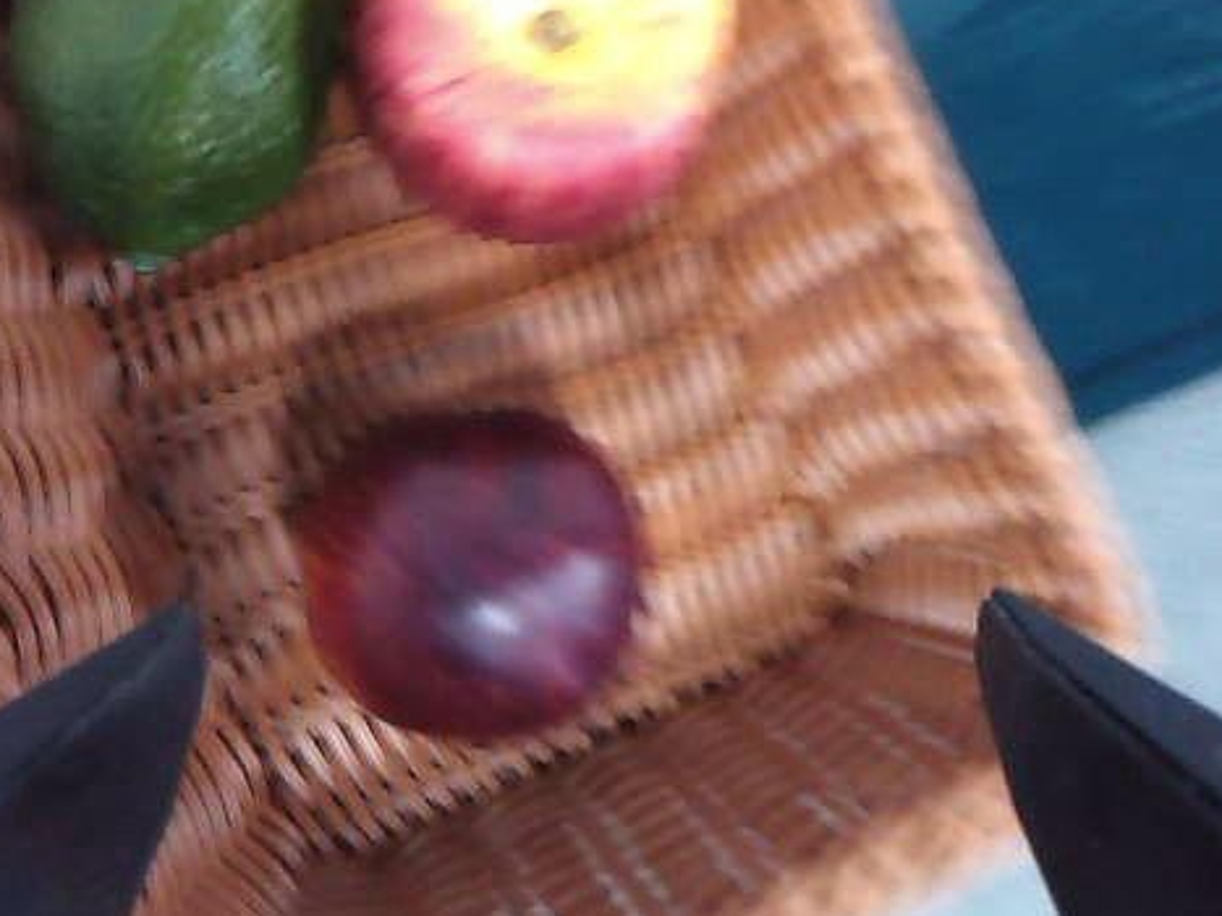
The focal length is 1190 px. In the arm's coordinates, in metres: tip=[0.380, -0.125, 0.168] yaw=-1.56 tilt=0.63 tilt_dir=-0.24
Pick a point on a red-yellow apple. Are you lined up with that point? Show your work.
Red-yellow apple: pixel (545, 43)
Going straight down, the gripper lands at: (523, 640)
Offset right in the picture ~ 0.002 m
Offset up in the picture ~ 0.102 m
Picture right, in the arm's axes = (cos(yaw), sin(yaw)) = (cos(-1.56), sin(-1.56)) = (0.011, -1.000)
Picture up, in the arm's axes = (-sin(yaw), cos(yaw)) = (1.000, 0.011)
Move = offset right * picture right + offset up * picture up = 0.002 * (0.011, -1.000) + 0.102 * (1.000, 0.011) = (0.102, -0.001) m
Goal = tip + move = (0.380, -0.125) + (0.102, -0.001) = (0.482, -0.126) m
Distance to move = sqrt(0.102**2 + (-0.001)**2) = 0.102 m
Lined up (within 0.02 m)? 0.102 >= 0.02, so no
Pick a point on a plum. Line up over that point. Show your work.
Plum: pixel (477, 566)
Going straight down, the gripper lands at: (523, 640)
Offset right in the picture ~ -0.008 m
Offset up in the picture ~ 0.011 m
Picture right, in the arm's axes = (cos(yaw), sin(yaw)) = (cos(-1.56), sin(-1.56)) = (0.011, -1.000)
Picture up, in the arm's axes = (-sin(yaw), cos(yaw)) = (1.000, 0.011)
Move = offset right * picture right + offset up * picture up = -0.008 * (0.011, -1.000) + 0.011 * (1.000, 0.011) = (0.011, 0.008) m
Goal = tip + move = (0.380, -0.125) + (0.011, 0.008) = (0.391, -0.117) m
Distance to move = sqrt(0.011**2 + 0.008**2) = 0.014 m
Lined up before the move (within 0.02 m)? 0.014 < 0.02, so yes
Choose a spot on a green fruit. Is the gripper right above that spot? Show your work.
Green fruit: pixel (171, 32)
Going straight down, the gripper lands at: (523, 640)
Offset right in the picture ~ -0.062 m
Offset up in the picture ~ 0.103 m
Picture right, in the arm's axes = (cos(yaw), sin(yaw)) = (cos(-1.56), sin(-1.56)) = (0.011, -1.000)
Picture up, in the arm's axes = (-sin(yaw), cos(yaw)) = (1.000, 0.011)
Move = offset right * picture right + offset up * picture up = -0.062 * (0.011, -1.000) + 0.103 * (1.000, 0.011) = (0.102, 0.063) m
Goal = tip + move = (0.380, -0.125) + (0.102, 0.063) = (0.482, -0.062) m
Distance to move = sqrt(0.102**2 + 0.063**2) = 0.120 m
Lined up (within 0.02 m)? 0.120 >= 0.02, so no
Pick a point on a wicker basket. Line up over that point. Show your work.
Wicker basket: pixel (838, 375)
Going straight down, the gripper lands at: (523, 640)
Offset right in the picture ~ 0.071 m
Offset up in the picture ~ 0.054 m
Picture right, in the arm's axes = (cos(yaw), sin(yaw)) = (cos(-1.56), sin(-1.56)) = (0.011, -1.000)
Picture up, in the arm's axes = (-sin(yaw), cos(yaw)) = (1.000, 0.011)
Move = offset right * picture right + offset up * picture up = 0.071 * (0.011, -1.000) + 0.054 * (1.000, 0.011) = (0.055, -0.070) m
Goal = tip + move = (0.380, -0.125) + (0.055, -0.070) = (0.435, -0.195) m
Distance to move = sqrt(0.055**2 + (-0.070)**2) = 0.089 m
Lined up before the move (within 0.02 m)? 0.089 >= 0.02, so no
